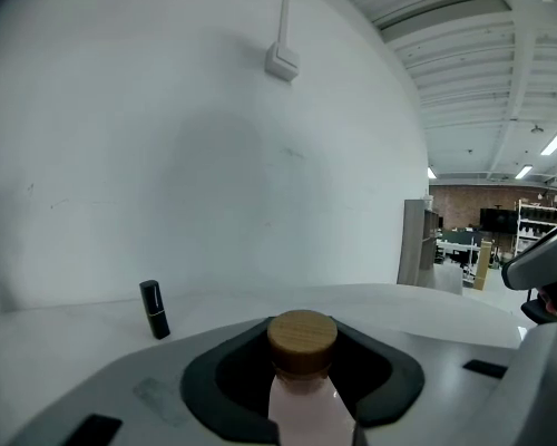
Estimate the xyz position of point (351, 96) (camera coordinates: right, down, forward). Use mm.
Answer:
(283, -525, 566)

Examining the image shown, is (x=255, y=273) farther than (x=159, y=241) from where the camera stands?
Yes

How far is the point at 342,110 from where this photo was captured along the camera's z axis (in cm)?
53.7

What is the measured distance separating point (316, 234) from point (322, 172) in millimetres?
192

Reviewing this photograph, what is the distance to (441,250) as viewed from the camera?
3.078 metres

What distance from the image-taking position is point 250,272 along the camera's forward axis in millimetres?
378

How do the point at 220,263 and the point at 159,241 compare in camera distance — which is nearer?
the point at 159,241

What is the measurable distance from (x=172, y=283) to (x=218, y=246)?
4.62 inches

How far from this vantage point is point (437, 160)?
3.182 metres

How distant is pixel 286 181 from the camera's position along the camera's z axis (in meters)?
0.424

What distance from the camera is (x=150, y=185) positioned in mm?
267

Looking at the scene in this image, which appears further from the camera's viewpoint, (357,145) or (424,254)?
(424,254)

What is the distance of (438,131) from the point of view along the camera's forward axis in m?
2.083

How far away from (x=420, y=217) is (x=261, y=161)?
1.026 meters

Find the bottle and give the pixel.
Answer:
(311, 425)

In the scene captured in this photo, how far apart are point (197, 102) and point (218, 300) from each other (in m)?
0.389

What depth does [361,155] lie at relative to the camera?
611 mm

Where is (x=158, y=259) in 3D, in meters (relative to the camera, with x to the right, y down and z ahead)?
(-0.222, 0.063, 0.276)
